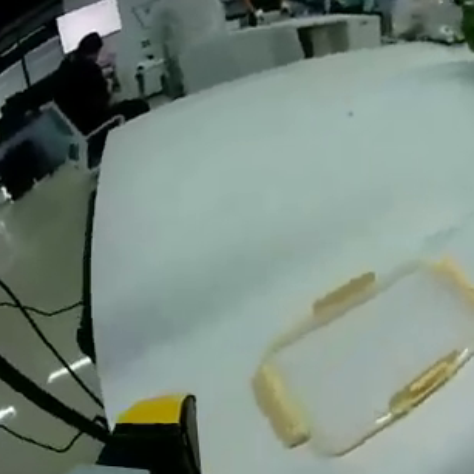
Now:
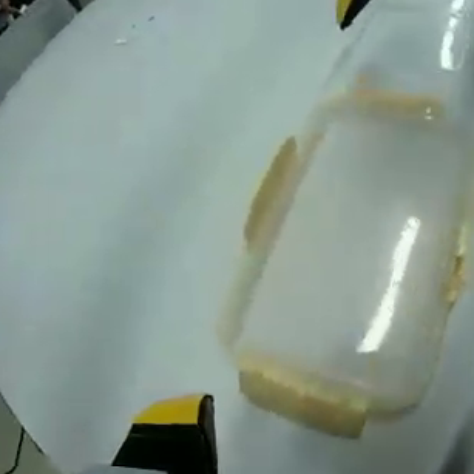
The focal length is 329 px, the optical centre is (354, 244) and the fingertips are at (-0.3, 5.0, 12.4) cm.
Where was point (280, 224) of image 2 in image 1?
[340, 315]
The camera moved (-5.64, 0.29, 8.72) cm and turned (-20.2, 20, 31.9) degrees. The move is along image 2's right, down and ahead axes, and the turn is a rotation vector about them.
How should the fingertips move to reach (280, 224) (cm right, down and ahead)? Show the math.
In image 1: (340, 315)
Lens distortion: small
With the camera's turn undone = (340, 315) rotated by (20.2, -20, -31.9) degrees = (235, 233)
Shift in x = 235 − 280 = -45 px
Pixels from centre = 235 − 354 = -119 px
Depth = (focal length × move right − pixels from centre × move ahead) / shift = (329 × (-5.64) − (-119) × 8.72) / (-45) = (-1855.56 − (-1037.68)) / (-45) = -817.88 / (-45) = 18.2 cm
Right of the camera = (x − centre x) × depth / focal length = (280 − 354) × 18.2 / 329 = -4.1 cm
Down from the camera = (y − centre y) × depth / focal length = (224 − 244) × 18.2 / 329 = -1.1 cm
From the fingertips = (right, down, depth) − fingertips = (-4.1, -1.1, 18.2) − (-0.3, 5.0, 12.4) = (-3.8, -6.1, 5.8) cm
Between the fingers? no
